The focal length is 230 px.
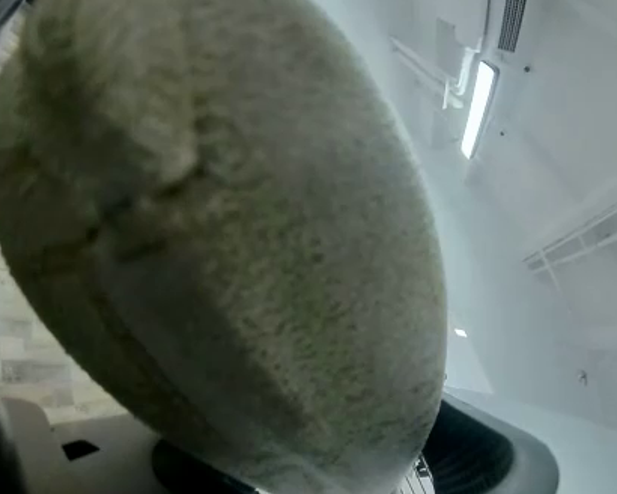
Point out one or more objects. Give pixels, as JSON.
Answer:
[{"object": "pouch", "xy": [217, 199]}]

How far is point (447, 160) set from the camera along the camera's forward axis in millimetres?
3735

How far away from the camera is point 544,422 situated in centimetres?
177.2

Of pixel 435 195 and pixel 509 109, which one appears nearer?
pixel 509 109

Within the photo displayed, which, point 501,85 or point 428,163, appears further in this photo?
point 428,163

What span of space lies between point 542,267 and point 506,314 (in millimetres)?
934

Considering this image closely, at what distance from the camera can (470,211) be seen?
3338mm

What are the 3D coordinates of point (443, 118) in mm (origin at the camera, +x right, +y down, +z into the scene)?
(1958, -2047, 2926)

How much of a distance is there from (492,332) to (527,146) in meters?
2.761

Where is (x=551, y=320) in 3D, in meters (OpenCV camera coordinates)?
(3.758, 1.043, 2.221)

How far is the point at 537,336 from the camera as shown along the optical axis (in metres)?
2.265

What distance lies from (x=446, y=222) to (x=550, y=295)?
7.128 ft

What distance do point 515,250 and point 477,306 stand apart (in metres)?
1.144

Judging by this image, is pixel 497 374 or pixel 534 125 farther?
pixel 497 374

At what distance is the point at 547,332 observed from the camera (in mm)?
2219

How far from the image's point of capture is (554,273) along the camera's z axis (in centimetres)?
206.9

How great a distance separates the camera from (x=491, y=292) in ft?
9.410

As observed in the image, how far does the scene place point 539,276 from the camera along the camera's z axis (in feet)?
8.164
